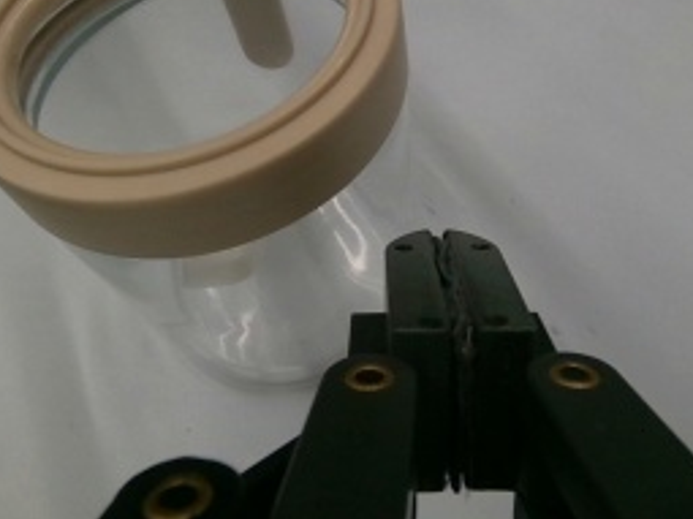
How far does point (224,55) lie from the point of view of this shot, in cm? about 23.8 cm
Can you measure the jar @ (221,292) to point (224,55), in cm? about 10.8 cm
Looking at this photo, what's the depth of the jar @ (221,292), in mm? about 181 mm
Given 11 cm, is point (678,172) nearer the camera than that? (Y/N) N
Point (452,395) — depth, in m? about 0.079 m
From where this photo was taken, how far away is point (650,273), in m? about 0.168 m
